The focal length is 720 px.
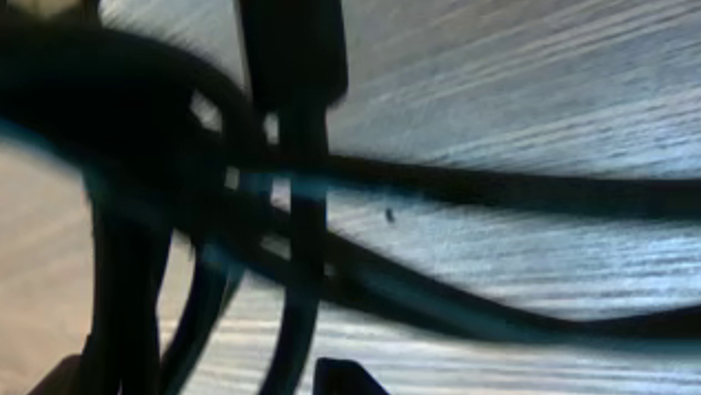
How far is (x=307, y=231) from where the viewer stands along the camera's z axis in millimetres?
101

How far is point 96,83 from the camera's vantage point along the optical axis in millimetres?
76

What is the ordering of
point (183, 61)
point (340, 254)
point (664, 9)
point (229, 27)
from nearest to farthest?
point (183, 61) → point (340, 254) → point (664, 9) → point (229, 27)

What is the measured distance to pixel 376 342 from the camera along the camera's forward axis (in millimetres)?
267

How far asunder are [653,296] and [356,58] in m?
0.093

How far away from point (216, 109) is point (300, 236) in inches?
0.83

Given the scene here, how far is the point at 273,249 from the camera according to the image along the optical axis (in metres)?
0.100

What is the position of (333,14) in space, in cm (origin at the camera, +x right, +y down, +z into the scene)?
(-0.3, -2.7, 10.6)

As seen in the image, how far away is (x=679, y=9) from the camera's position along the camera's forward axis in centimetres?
14.7

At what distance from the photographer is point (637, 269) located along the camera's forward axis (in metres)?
0.192

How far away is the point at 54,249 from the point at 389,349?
7.86 inches

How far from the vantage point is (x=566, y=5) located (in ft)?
0.514

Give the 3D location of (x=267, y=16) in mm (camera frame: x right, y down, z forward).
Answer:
(-12, -27, 104)

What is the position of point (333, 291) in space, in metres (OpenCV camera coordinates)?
(-0.003, 0.013, 0.104)

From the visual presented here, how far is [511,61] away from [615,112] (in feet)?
0.079

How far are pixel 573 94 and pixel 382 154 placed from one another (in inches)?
2.24

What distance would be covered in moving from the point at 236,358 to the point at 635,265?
192mm

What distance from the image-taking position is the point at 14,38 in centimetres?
6.5

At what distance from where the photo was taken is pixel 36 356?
1.627 feet

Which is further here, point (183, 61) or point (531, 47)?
point (531, 47)

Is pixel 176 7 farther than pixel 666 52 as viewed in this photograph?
Yes

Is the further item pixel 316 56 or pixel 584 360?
pixel 584 360

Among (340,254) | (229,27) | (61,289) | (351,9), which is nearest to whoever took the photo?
(340,254)
